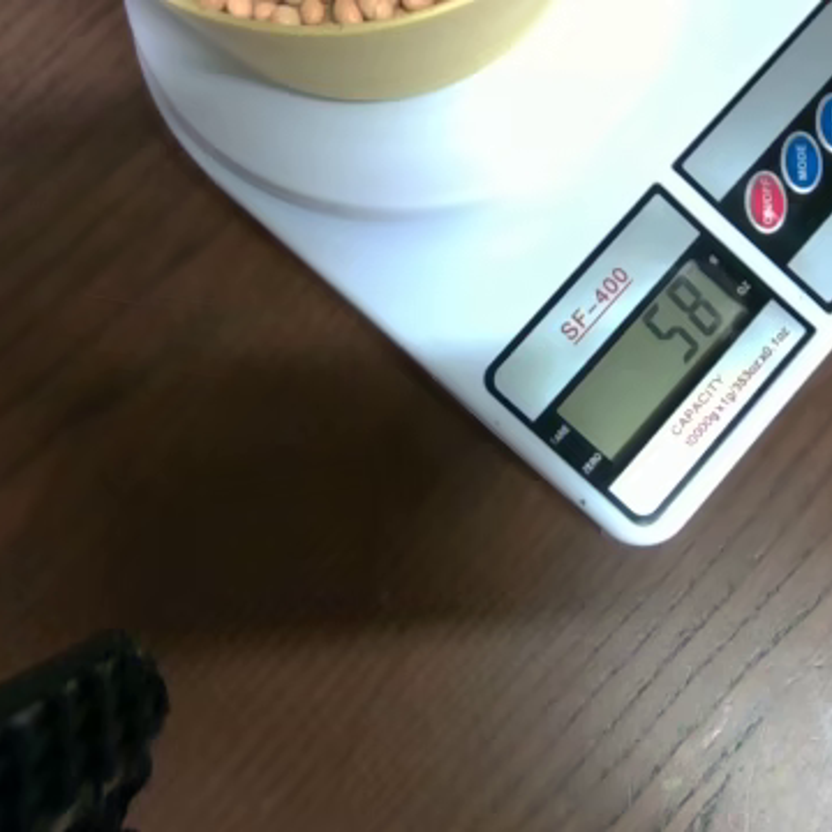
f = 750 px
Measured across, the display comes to 1.9 centimeters.
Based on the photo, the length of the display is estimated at 5.1 centimeters.
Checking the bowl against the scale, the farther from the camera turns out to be the scale.
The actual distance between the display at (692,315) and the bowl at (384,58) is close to 9.3 centimeters.
